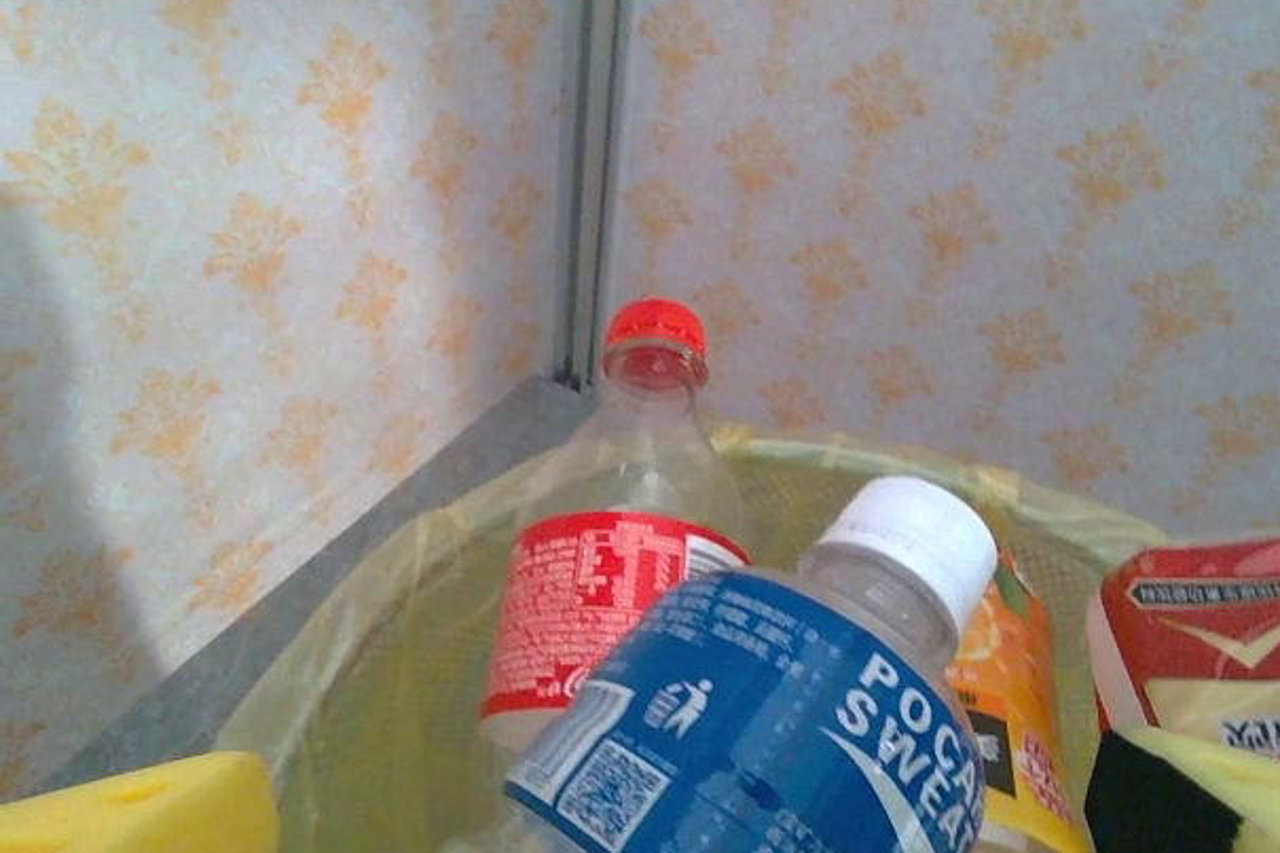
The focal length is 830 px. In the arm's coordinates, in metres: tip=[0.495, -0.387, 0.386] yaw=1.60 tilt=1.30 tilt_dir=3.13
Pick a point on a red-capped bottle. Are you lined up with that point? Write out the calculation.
Red-capped bottle: pixel (618, 576)
Spot straight below the gripper: (659, 833)
Error right in the image ≈ -0.006 m
Error up in the image ≈ 0.072 m
Image right, in the arm's axes = (cos(yaw), sin(yaw)) = (cos(1.60), sin(1.60)) = (-0.029, 1.000)
Image up, in the arm's axes = (-sin(yaw), cos(yaw)) = (-1.000, -0.029)
Move = error right × image right + error up × image up = -0.006 × (-0.029, 1.000) + 0.072 × (-1.000, -0.029) = (-0.072, -0.008) m
New position = tip + move = (0.495, -0.387) + (-0.072, -0.008) = (0.423, -0.395) m
Length of the move = √((-0.072)² + (-0.008)²) = 0.072 m
Lined up (within 0.02 m)? 0.072 ≥ 0.02, so no
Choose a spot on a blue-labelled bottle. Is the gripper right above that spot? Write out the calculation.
Blue-labelled bottle: pixel (762, 782)
Spot straight below the gripper: (659, 833)
Error right in the image ≈ 0.013 m
Error up in the image ≈ 0.006 m
Image right, in the arm's axes = (cos(yaw), sin(yaw)) = (cos(1.60), sin(1.60)) = (-0.029, 1.000)
Image up, in the arm's axes = (-sin(yaw), cos(yaw)) = (-1.000, -0.029)
Move = error right × image right + error up × image up = 0.013 × (-0.029, 1.000) + 0.006 × (-1.000, -0.029) = (-0.006, 0.013) m
New position = tip + move = (0.495, -0.387) + (-0.006, 0.013) = (0.489, -0.374) m
Length of the move = √((-0.006)² + 0.013²) = 0.014 m
Lined up (within 0.02 m)? 0.014 < 0.02, so yes
